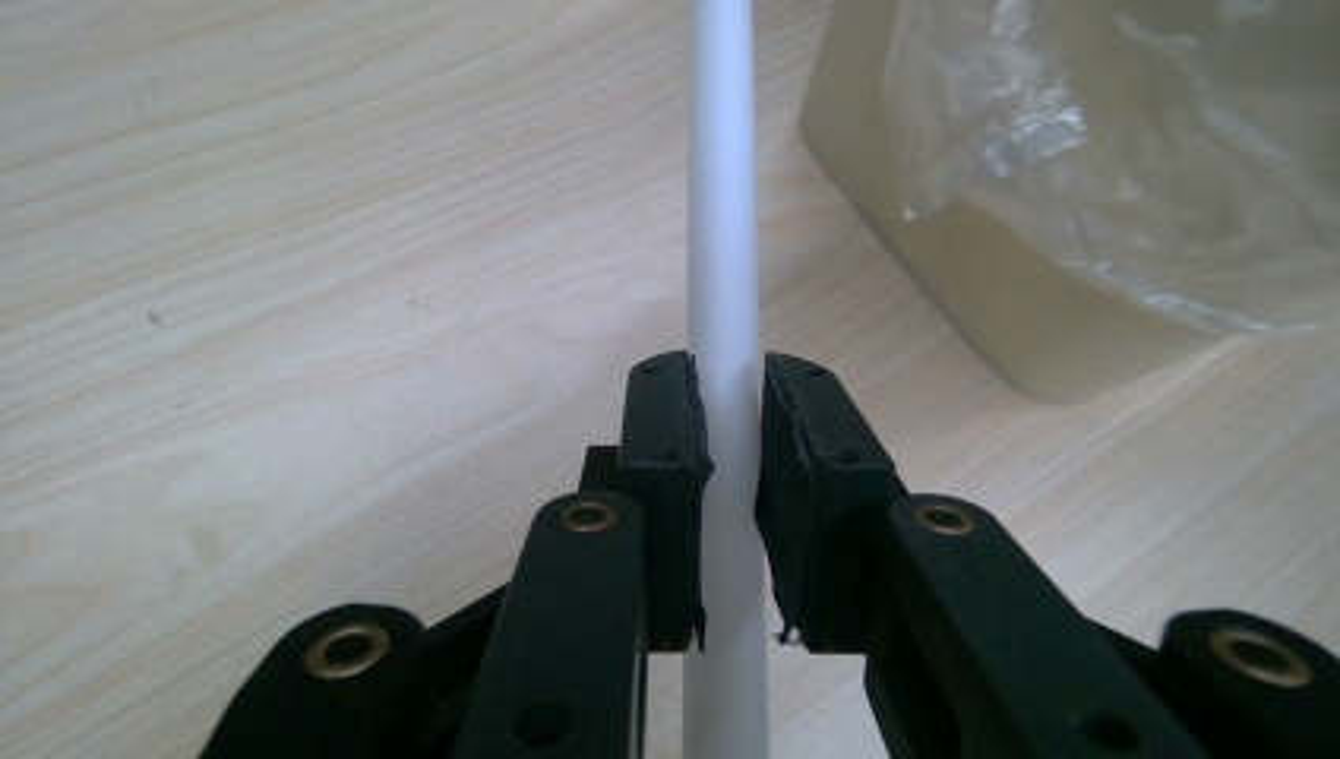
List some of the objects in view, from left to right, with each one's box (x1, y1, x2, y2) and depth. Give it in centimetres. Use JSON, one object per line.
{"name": "beige plastic bin", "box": [800, 0, 1223, 405], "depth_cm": 18.3}
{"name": "clear plastic bag", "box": [885, 0, 1340, 332], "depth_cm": 12.3}

